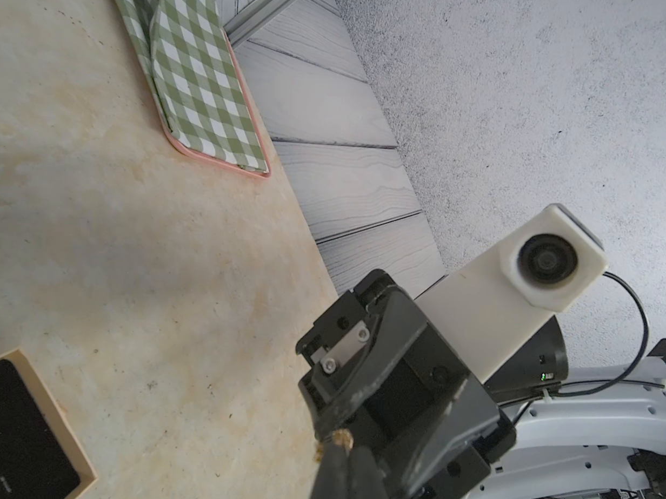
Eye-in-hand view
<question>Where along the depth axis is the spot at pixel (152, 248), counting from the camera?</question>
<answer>From where the picture was taken, the spot at pixel (152, 248) is about 14.3 inches away.</answer>
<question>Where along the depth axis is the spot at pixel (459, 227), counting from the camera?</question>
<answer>From where the picture was taken, the spot at pixel (459, 227) is about 29.3 inches away.</answer>
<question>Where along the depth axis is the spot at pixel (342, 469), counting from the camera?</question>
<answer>From where the picture was taken, the spot at pixel (342, 469) is about 3.2 inches away.</answer>
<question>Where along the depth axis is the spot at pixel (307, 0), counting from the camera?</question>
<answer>From where the picture was taken, the spot at pixel (307, 0) is about 27.8 inches away.</answer>
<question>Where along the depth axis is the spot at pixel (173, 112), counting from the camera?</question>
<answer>From where the picture was taken, the spot at pixel (173, 112) is about 17.7 inches away.</answer>
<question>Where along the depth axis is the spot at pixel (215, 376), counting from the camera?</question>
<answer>From where the picture was taken, the spot at pixel (215, 376) is about 14.8 inches away.</answer>
